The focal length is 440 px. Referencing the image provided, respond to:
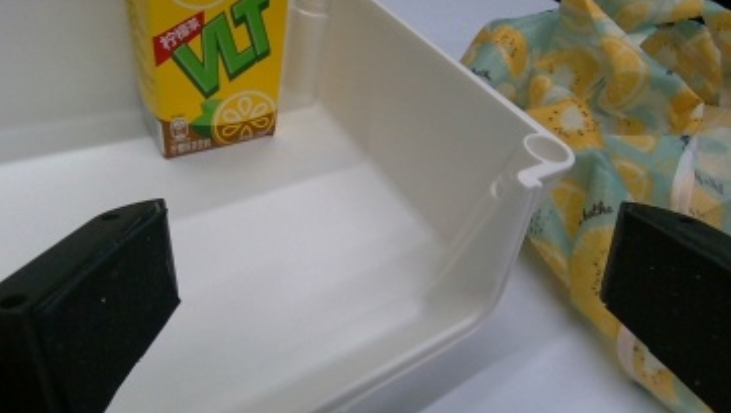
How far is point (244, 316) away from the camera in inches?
6.99

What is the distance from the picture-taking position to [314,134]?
0.882ft

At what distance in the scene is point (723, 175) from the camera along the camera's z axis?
24.9 cm

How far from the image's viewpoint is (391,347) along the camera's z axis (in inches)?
6.47

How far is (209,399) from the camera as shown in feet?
0.502

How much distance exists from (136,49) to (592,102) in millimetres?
262

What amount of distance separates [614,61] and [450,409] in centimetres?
21.6

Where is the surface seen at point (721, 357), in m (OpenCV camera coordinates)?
(0.058, 0.025, 0.072)

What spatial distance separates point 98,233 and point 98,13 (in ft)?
0.604

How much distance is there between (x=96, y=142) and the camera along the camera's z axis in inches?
8.93

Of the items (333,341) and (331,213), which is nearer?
(333,341)

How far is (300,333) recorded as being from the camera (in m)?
0.177

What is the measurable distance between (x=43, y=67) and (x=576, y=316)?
28.5 cm

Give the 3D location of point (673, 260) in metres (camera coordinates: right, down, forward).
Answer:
(0.055, 0.010, 0.079)

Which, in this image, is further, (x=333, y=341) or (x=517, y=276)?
(x=517, y=276)

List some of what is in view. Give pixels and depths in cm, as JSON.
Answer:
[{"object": "crumpled fabric bag", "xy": [663, 104], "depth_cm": 25.1}, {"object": "yellow lemon tea carton", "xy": [207, 57], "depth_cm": 20.4}, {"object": "white plastic bin", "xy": [458, 136], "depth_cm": 20.1}]

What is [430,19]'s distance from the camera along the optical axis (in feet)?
1.449

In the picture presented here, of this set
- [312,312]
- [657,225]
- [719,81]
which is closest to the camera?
[657,225]
